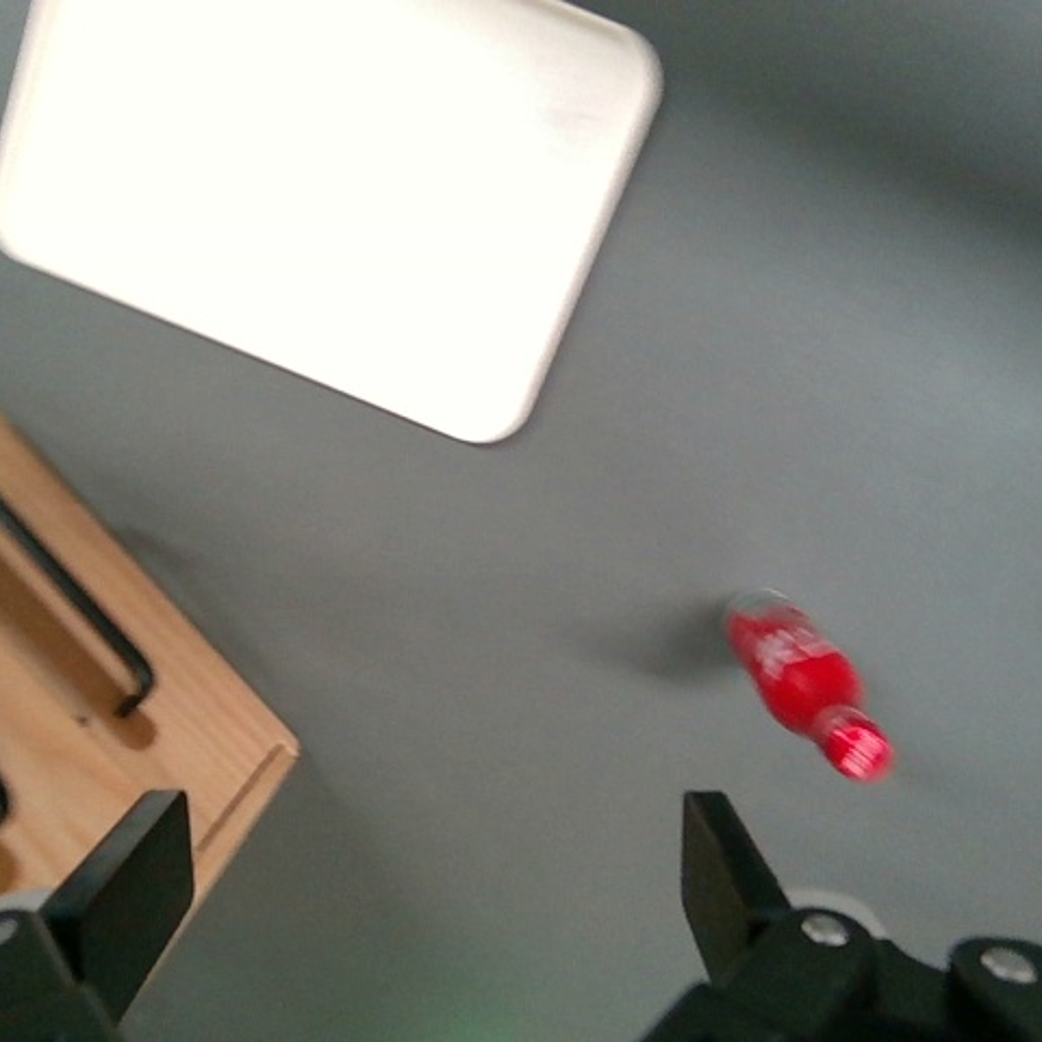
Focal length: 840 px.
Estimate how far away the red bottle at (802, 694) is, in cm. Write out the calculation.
Real span: about 5.1 cm
Edges: (777, 719), (843, 656)
Apparent span = sqrt((843 - 777)^2 + (719 - 656)^2) = 91 px
Depth = focal length * real span / apparent span = 840 * 5.1 / 91 = 47.1 cm
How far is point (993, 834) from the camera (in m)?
0.595
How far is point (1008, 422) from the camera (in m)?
0.539
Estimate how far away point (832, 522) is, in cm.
56.0
